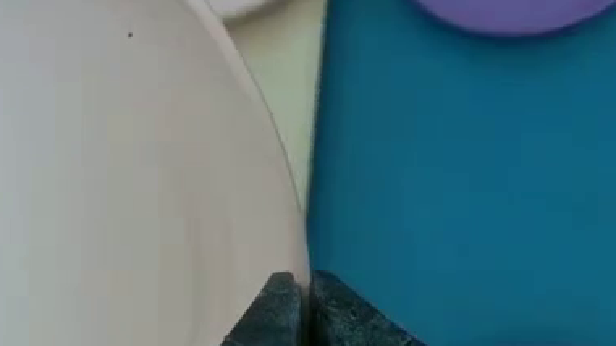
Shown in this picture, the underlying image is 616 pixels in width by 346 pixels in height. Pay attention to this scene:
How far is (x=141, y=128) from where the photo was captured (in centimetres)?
12.9

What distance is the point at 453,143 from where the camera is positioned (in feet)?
1.348

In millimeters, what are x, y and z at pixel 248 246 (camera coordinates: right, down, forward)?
(-14, 17, 123)

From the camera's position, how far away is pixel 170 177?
12.9 cm

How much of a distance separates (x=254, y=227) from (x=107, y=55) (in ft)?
0.181

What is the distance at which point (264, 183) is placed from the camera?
0.388 ft

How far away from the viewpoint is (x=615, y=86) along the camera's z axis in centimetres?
39.8

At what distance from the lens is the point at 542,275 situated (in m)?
0.367

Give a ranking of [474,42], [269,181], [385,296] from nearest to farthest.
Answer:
1. [269,181]
2. [385,296]
3. [474,42]

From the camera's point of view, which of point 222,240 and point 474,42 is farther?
point 474,42

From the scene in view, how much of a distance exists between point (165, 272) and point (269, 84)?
0.292m

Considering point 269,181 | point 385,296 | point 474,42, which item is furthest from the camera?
point 474,42

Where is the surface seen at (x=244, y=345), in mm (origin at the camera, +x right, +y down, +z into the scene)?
(-9, 23, 69)

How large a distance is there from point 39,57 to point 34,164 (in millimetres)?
29

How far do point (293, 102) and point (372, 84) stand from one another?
0.079 m

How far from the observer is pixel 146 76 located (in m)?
0.124

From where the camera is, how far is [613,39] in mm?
410

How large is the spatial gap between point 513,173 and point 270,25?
218 mm

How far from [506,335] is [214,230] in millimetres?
297

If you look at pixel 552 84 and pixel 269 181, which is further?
pixel 552 84

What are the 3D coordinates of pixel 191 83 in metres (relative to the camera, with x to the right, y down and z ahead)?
(-0.027, -0.021, 0.121)

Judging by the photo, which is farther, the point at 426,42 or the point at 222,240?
the point at 426,42

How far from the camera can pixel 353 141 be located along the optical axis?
16.91 inches
